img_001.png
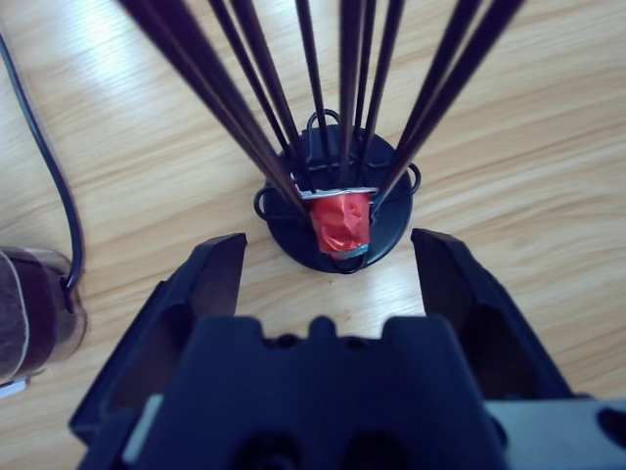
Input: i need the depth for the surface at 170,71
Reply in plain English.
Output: From where the picture was taken, the surface at 170,71 is about 23.7 cm away.
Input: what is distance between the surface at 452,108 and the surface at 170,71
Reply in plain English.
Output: As the crow flies, the surface at 452,108 to the surface at 170,71 is 22.7 cm.
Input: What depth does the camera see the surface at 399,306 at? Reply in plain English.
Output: The surface at 399,306 lies at roughly 21.5 cm from the camera.
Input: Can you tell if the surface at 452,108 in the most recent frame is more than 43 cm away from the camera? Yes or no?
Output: No.
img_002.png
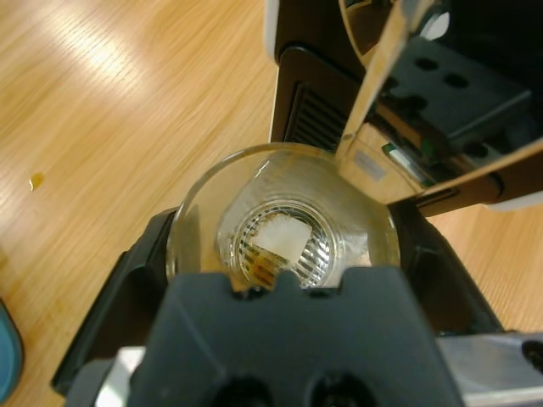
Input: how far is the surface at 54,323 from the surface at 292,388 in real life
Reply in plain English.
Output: The segment joining the surface at 292,388 and the surface at 54,323 has a length of 19.7 cm.
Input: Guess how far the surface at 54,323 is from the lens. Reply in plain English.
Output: Looking through the camera, the surface at 54,323 is about 16.2 cm away.
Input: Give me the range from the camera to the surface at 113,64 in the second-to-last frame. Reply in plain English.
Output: The surface at 113,64 in the second-to-last frame appears at a camera distance of 24.1 cm.
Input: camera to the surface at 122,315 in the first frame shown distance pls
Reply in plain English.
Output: The surface at 122,315 in the first frame shown sits 22.7 cm from the camera.
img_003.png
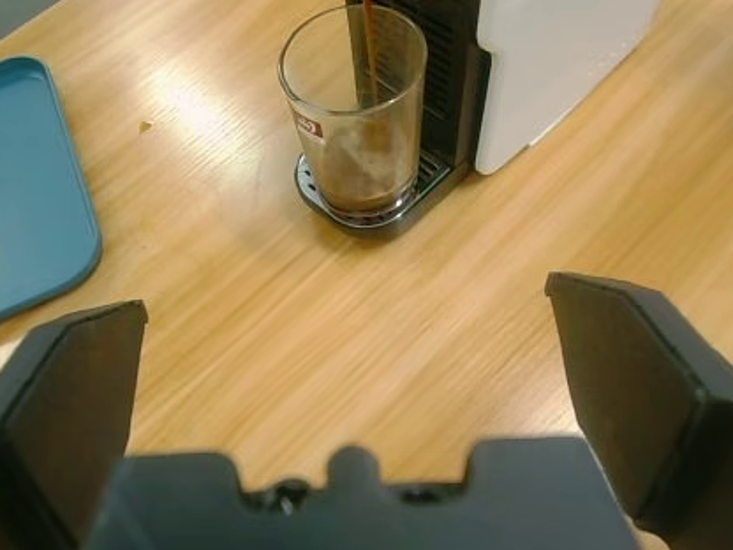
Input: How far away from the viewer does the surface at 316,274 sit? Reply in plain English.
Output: The depth of the surface at 316,274 is 33.2 cm.
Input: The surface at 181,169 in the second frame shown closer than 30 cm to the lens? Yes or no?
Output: Yes.
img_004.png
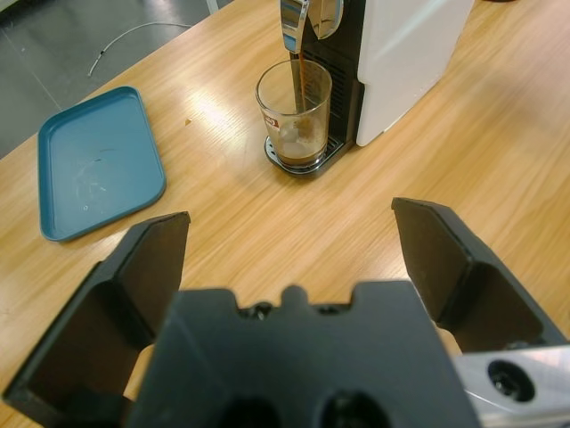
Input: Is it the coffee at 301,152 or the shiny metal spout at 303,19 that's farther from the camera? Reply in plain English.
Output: Checking the coffee at 301,152 against the shiny metal spout at 303,19, the farther from the camera turns out to be the coffee.
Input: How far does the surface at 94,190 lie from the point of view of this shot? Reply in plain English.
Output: The image puts the surface at 94,190 at a depth of 35.7 cm.
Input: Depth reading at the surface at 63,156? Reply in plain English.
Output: The camera depth at the surface at 63,156 is 39.0 cm.
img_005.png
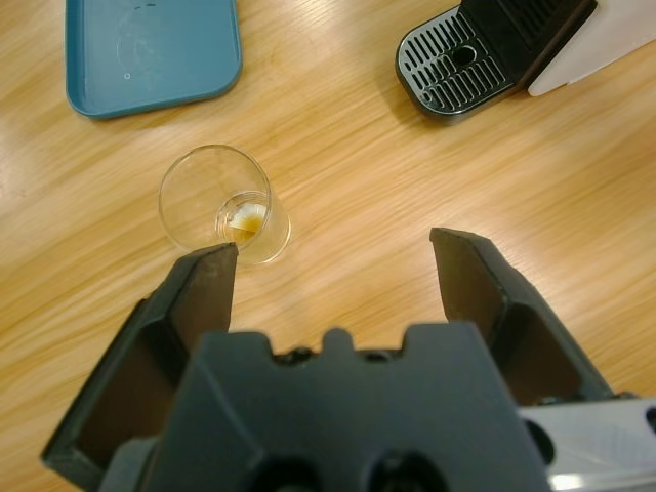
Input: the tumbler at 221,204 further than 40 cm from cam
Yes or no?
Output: No.
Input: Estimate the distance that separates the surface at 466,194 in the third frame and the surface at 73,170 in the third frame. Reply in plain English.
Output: As the crow flies, the surface at 466,194 in the third frame to the surface at 73,170 in the third frame is 28.3 cm.
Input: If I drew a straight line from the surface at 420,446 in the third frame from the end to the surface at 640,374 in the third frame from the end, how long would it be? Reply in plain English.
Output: The vector from the surface at 420,446 in the third frame from the end to the surface at 640,374 in the third frame from the end has a length of 20.1 cm.
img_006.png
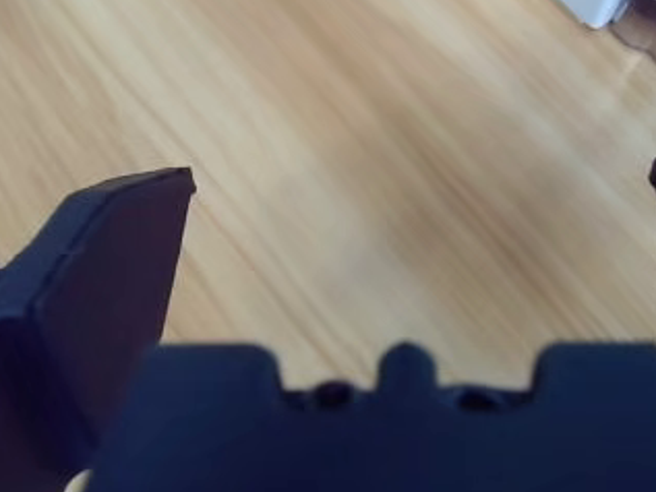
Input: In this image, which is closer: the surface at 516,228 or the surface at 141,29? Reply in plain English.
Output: Measured from the camera, the closer of the surface at 516,228 and the surface at 141,29 is the surface at 516,228.
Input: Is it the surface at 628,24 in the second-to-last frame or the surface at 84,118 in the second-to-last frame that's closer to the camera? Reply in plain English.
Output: Of the surface at 84,118 in the second-to-last frame and the surface at 628,24 in the second-to-last frame, the one nearer the lens is the surface at 628,24 in the second-to-last frame.
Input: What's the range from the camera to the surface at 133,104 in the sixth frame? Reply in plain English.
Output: The camera is separated from the surface at 133,104 in the sixth frame by 28.7 cm.
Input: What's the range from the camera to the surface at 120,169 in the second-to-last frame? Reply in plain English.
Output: The camera's distance to the surface at 120,169 in the second-to-last frame comes out to 28.0 cm.
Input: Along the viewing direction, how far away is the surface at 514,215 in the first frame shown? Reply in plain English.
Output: Relative to the camera, the surface at 514,215 in the first frame shown sits at a depth of 21.3 cm.
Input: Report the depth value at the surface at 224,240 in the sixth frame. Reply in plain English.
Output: Along the camera's viewing axis, the surface at 224,240 in the sixth frame is 26.9 cm out.
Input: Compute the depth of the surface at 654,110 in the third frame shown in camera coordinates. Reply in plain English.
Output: Along the camera's viewing axis, the surface at 654,110 in the third frame shown is 37.6 cm out.
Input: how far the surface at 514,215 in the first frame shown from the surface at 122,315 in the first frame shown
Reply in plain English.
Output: The distance from the surface at 514,215 in the first frame shown to the surface at 122,315 in the first frame shown is 30.8 cm.
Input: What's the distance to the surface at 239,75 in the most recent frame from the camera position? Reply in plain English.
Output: The surface at 239,75 in the most recent frame is at a depth of 28.0 cm.
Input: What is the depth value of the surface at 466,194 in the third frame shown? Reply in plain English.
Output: Relative to the camera, the surface at 466,194 in the third frame shown sits at a depth of 35.3 cm.
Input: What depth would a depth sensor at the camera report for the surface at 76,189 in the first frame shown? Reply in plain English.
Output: The range from the camera to the surface at 76,189 in the first frame shown is 23.7 cm.
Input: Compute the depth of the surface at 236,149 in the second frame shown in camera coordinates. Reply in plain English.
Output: The surface at 236,149 in the second frame shown is at a depth of 20.0 cm.
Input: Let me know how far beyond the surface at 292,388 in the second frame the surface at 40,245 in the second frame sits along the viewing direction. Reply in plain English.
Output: Depth-wise, the surface at 40,245 in the second frame exceeds the surface at 292,388 in the second frame by 13.1 cm.
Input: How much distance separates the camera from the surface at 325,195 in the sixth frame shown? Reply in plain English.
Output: The distance from the camera to the surface at 325,195 in the sixth frame shown is 26.4 cm.
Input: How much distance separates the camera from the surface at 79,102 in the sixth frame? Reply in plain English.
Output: The camera depth at the surface at 79,102 in the sixth frame is 29.2 cm.
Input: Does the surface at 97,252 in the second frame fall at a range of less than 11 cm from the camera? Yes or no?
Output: No.
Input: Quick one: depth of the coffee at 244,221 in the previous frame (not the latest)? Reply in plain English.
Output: The coffee at 244,221 in the previous frame (not the latest) appears at a camera distance of 27.1 cm.
